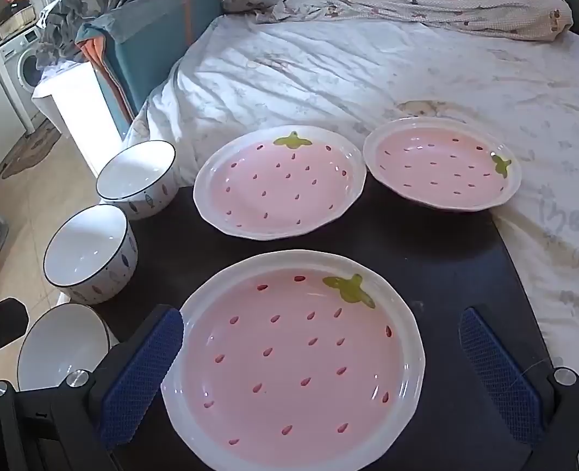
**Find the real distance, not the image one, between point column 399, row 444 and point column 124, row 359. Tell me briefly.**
approx 21.1 cm

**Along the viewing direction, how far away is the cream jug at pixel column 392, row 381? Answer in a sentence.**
The camera can't see the cream jug from here.

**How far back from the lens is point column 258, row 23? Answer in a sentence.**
Point column 258, row 23 sits about 99.7 cm away.

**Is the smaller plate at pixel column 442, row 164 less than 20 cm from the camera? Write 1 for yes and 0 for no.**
0

